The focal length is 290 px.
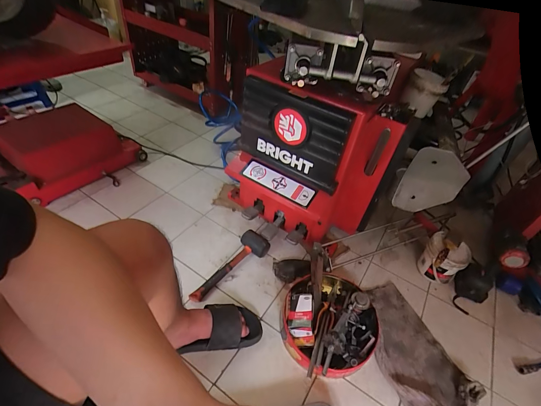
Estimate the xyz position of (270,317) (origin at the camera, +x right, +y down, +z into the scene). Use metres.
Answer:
(0.001, 0.326, 0.818)

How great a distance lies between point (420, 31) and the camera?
2.019 feet

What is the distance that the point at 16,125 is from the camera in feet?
4.055

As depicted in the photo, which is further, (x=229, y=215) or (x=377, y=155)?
(x=229, y=215)

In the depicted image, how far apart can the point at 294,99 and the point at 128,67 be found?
1.420 m

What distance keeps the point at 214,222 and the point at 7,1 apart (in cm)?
83.7

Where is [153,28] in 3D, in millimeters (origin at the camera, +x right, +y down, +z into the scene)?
(-583, -867, 1425)

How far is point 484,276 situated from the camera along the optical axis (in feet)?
2.881

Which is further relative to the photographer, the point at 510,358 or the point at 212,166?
the point at 212,166

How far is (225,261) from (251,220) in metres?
0.178

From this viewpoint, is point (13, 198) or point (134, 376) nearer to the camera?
point (134, 376)

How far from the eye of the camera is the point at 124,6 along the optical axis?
1.507 meters

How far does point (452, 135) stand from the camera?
105.3 centimetres

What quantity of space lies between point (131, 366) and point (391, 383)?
710 millimetres

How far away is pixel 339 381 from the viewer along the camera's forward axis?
71.1 cm

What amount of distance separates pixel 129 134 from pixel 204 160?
0.416 m

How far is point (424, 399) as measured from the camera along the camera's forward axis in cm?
66.7

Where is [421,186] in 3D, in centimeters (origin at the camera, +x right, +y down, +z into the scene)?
(46.1, -5.2, 87.7)

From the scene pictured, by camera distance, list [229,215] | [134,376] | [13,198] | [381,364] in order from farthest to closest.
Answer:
[229,215] → [381,364] → [13,198] → [134,376]

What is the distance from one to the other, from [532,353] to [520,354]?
38 mm

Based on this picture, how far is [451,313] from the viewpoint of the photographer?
2.890 ft

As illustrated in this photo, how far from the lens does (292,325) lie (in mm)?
711

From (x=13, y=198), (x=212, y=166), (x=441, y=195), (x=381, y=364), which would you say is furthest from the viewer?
(x=212, y=166)
